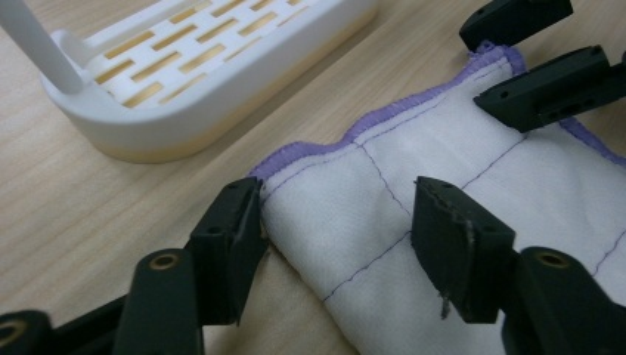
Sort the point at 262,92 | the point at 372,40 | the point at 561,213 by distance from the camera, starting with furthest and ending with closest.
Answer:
the point at 372,40 > the point at 262,92 > the point at 561,213

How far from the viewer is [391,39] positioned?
0.16 meters

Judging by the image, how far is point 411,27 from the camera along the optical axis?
0.17 m

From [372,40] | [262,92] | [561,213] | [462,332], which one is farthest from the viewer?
[372,40]

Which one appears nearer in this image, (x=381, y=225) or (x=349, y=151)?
(x=381, y=225)

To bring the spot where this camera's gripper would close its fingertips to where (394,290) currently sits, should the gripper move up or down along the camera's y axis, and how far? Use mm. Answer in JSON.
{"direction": "down", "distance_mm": 22}

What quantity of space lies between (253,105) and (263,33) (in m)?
0.04

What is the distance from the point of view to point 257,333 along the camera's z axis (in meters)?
0.10

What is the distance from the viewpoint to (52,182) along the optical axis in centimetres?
11.4

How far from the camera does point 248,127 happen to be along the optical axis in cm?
13.1

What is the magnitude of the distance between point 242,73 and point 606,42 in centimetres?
20.2

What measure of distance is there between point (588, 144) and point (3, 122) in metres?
0.24

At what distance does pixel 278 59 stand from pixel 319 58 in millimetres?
31

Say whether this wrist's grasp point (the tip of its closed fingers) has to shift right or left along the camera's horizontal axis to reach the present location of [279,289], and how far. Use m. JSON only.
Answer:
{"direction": "left", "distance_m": 0.020}

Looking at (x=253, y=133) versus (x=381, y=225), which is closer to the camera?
(x=381, y=225)

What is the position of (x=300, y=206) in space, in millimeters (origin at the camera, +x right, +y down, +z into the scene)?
(-4, 9, 104)

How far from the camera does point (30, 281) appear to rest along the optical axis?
0.322ft

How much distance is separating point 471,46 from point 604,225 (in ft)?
0.31

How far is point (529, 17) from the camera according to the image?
0.14 metres

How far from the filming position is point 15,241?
0.339 ft

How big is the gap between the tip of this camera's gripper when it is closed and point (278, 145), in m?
0.03

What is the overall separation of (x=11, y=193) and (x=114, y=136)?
44 mm

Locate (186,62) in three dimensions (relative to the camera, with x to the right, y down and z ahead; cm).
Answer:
(-5.1, -4.7, 13.0)

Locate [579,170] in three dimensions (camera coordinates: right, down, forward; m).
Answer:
(0.106, -0.003, 0.126)

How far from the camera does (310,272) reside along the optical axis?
9.8cm

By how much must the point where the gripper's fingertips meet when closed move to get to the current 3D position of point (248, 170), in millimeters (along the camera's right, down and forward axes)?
(-34, -10, 9)

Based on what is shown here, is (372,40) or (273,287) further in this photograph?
(372,40)
